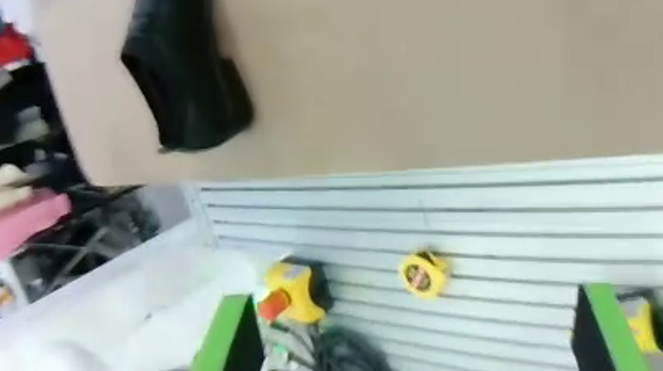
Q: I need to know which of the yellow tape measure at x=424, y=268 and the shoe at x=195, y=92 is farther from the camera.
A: the yellow tape measure
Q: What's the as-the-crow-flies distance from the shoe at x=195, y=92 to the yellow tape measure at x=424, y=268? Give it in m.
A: 0.345 metres
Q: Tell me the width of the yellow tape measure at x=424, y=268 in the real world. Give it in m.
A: 0.060 metres
